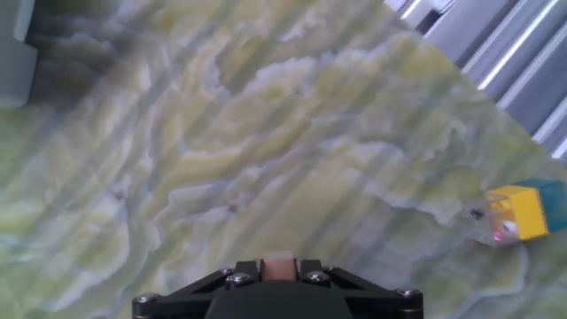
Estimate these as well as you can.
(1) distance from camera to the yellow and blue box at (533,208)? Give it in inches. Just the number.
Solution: 10.7
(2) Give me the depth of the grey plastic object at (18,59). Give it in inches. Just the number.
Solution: 10.3
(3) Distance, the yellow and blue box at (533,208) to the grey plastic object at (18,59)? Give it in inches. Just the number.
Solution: 14.0
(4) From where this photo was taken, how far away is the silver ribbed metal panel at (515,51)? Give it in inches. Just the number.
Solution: 12.0
